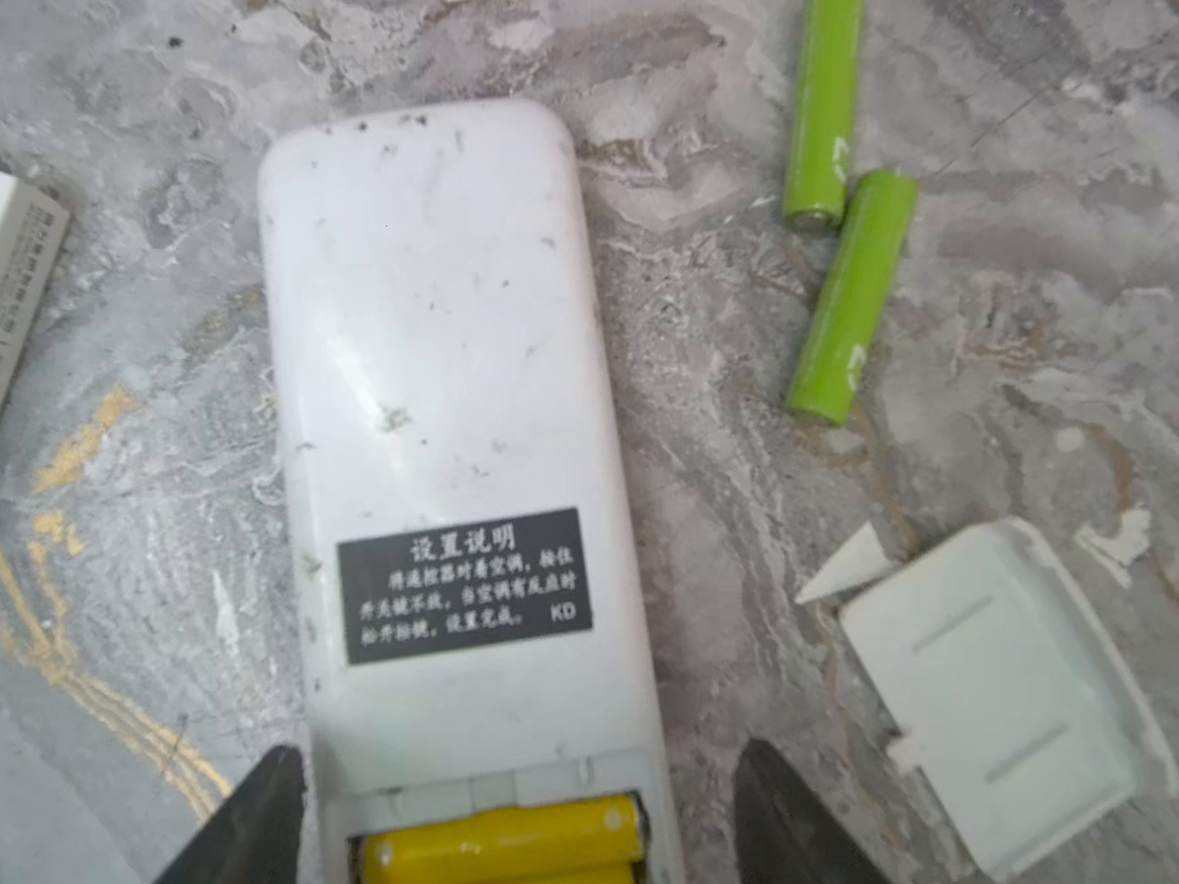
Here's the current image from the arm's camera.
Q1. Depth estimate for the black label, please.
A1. About 4.0 in.

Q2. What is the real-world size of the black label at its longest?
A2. About 1.5 in.

